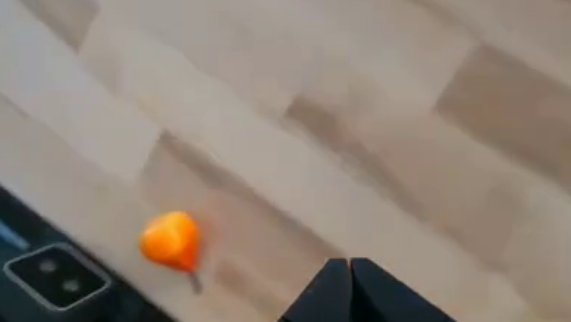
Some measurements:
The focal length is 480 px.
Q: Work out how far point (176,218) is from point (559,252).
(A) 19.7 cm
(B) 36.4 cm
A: A
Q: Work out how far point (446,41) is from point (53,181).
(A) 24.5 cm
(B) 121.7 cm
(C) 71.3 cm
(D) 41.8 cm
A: A
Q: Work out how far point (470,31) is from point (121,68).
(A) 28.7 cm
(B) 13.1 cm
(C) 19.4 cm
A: C
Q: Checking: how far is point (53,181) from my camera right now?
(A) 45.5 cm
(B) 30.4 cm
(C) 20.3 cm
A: B
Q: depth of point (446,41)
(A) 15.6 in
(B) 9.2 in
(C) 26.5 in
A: B
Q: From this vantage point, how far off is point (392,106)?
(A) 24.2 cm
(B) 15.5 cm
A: A
